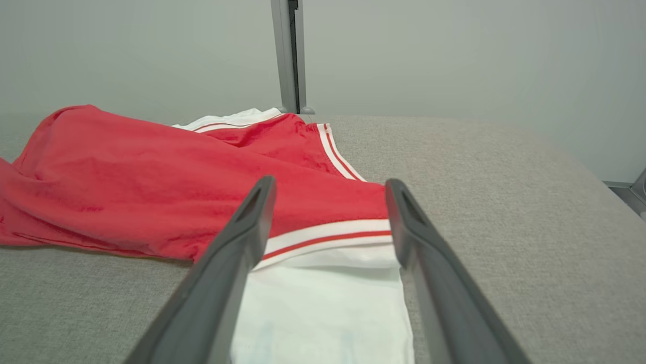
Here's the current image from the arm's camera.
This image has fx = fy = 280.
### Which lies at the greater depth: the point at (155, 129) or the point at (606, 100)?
the point at (606, 100)

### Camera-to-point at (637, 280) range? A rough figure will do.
8 inches

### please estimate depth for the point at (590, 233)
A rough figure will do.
9 inches

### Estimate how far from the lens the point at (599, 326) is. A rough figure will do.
7 inches

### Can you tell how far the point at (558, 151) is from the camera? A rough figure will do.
14 inches

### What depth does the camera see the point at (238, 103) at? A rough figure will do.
28 inches

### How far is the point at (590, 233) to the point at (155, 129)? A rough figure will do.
17 inches

